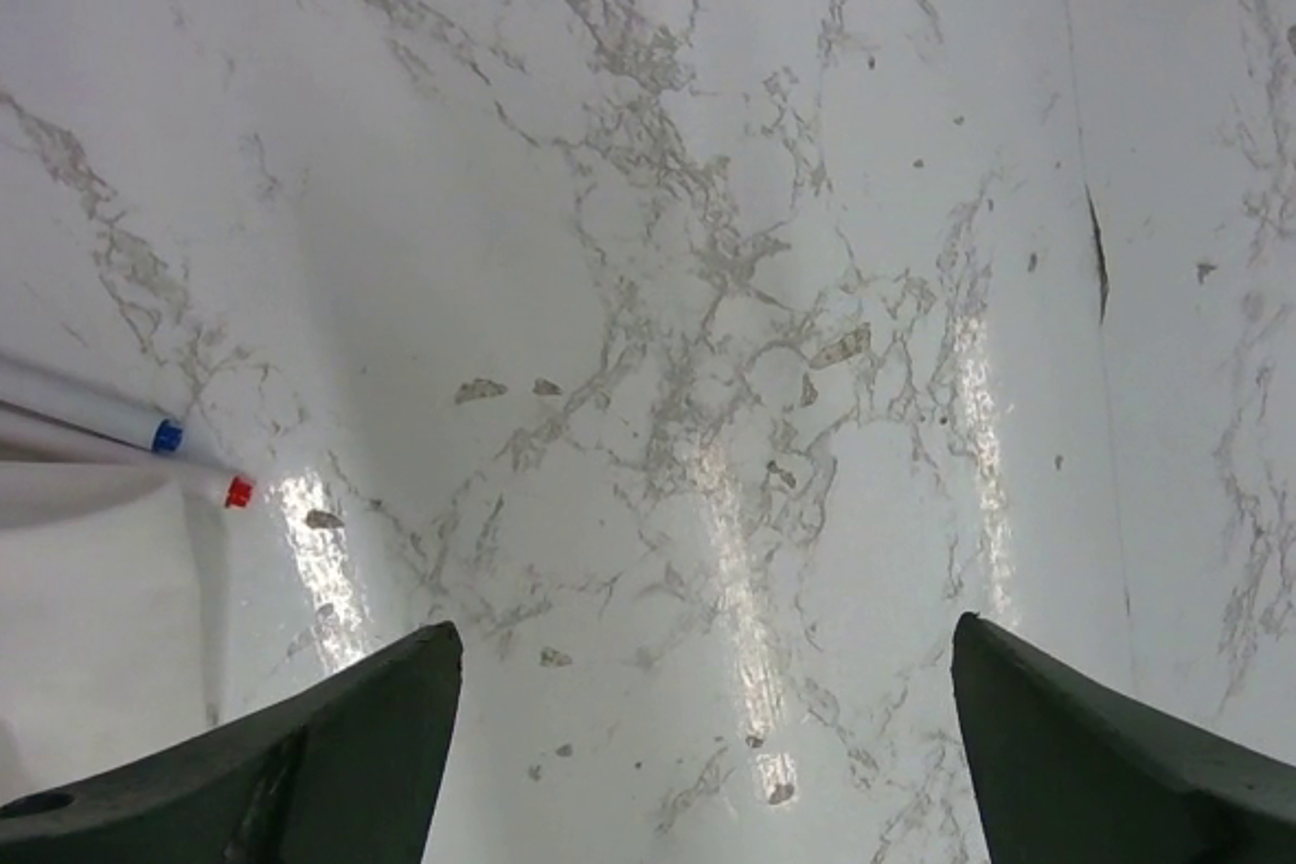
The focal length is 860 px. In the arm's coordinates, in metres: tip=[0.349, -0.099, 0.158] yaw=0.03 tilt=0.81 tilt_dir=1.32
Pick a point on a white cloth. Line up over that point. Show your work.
White cloth: at (97, 575)
Going straight down, the gripper lands at: (583, 541)
Offset right in the picture ≈ -0.127 m
Offset up in the picture ≈ 0.002 m
Picture right, in the arm's axes = (cos(yaw), sin(yaw)) = (cos(0.03), sin(0.03)) = (1.000, 0.030)
Picture up, in the arm's axes = (-sin(yaw), cos(yaw)) = (-0.030, 1.000)
Move = offset right × picture right + offset up × picture up = -0.127 × (1.000, 0.030) + 0.002 × (-0.030, 1.000) = (-0.127, -0.002) m
Target = tip + move = (0.349, -0.099) + (-0.127, -0.002) = (0.222, -0.101) m
Length of the move = √((-0.127)² + (-0.002)²) = 0.127 m
Lined up before the move (within 0.02 m)? 0.127 ≥ 0.02, so no
